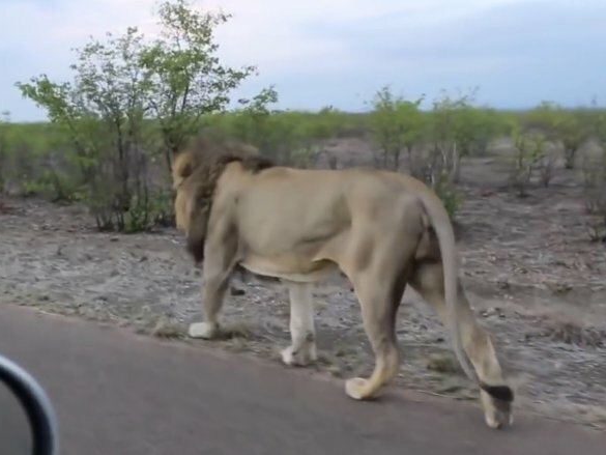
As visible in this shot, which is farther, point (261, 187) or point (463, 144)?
point (463, 144)

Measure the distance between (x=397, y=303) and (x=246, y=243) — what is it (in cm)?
137

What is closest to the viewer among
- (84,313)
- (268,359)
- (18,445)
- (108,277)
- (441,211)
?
(18,445)

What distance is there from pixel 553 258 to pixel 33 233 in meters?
6.92

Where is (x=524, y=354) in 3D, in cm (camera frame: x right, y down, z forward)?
(153, 88, 723)

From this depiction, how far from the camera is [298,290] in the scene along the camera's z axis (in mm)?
6977

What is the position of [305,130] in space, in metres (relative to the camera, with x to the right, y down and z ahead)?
(0.03, -1.53, 16.35)

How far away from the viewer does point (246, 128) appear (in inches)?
593

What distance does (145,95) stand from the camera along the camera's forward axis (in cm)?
1418

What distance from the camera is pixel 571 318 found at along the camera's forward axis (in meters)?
8.51

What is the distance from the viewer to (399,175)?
620cm

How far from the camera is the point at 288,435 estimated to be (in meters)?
5.52

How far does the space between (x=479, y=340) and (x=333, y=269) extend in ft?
3.42

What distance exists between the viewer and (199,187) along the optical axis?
24.0 ft

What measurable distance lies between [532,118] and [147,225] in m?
8.32

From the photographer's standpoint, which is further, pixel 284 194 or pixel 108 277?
pixel 108 277

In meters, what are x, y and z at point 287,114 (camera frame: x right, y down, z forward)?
(-0.23, -1.70, 15.69)

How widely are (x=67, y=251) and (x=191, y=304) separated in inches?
150

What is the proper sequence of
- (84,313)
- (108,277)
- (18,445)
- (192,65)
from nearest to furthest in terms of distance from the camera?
1. (18,445)
2. (84,313)
3. (108,277)
4. (192,65)

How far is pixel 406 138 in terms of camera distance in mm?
15447

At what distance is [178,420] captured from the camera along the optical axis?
227 inches

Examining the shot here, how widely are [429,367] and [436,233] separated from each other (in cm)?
124
